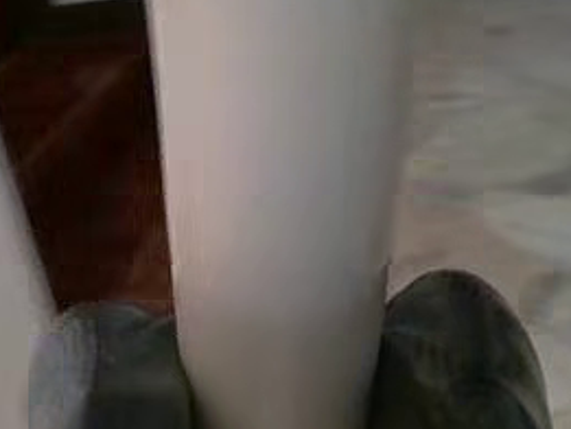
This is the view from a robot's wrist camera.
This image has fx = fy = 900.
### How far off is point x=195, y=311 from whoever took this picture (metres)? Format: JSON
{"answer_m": 0.080}

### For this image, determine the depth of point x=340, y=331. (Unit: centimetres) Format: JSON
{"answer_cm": 7.9}

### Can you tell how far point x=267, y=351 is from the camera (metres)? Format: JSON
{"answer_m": 0.078}

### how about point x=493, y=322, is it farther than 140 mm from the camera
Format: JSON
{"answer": false}

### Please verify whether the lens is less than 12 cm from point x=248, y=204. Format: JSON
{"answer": true}

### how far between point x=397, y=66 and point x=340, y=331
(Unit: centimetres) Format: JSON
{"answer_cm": 2.4}

